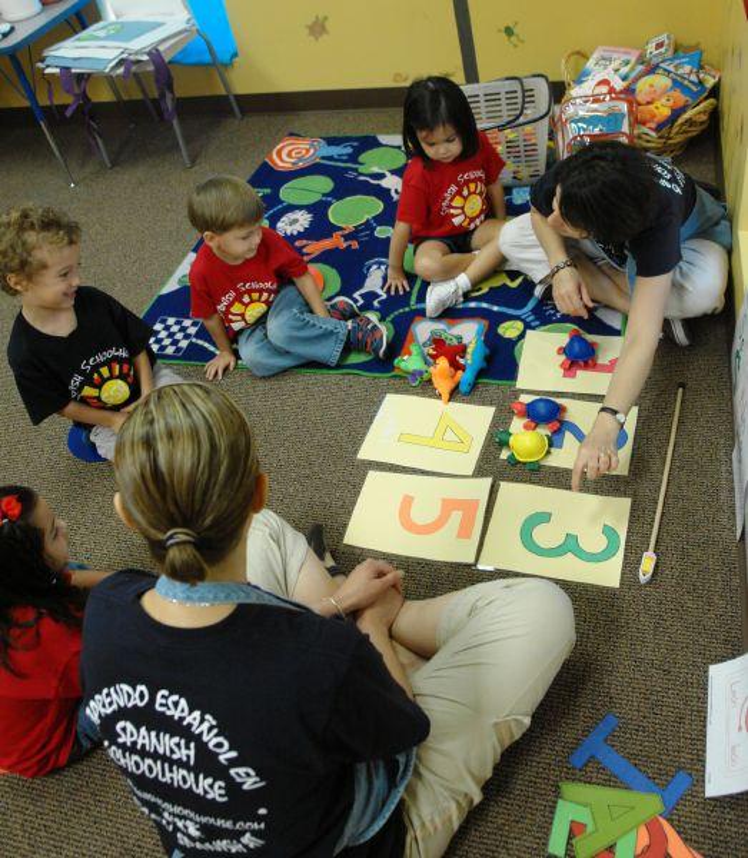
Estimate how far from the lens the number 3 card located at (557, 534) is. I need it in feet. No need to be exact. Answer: I'd estimate 8 ft.
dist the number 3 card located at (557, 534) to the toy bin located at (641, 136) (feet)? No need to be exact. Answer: That's roughly 5 ft.
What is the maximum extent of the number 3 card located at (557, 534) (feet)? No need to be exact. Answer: That's around 1 ft.
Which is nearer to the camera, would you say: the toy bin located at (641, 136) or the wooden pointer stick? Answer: The wooden pointer stick is nearer the lens.
